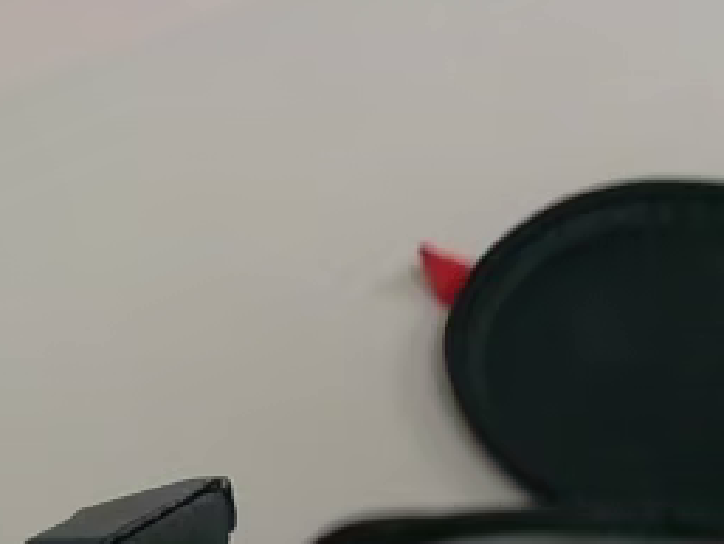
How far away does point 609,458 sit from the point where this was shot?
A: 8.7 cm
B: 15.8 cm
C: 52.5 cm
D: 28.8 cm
D
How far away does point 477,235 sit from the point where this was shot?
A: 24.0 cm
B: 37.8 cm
B
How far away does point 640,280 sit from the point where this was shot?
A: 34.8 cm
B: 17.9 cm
A
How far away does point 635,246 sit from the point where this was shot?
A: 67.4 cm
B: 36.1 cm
B
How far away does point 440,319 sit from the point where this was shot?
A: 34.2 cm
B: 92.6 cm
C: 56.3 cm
A
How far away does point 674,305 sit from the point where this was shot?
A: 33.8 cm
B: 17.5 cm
A
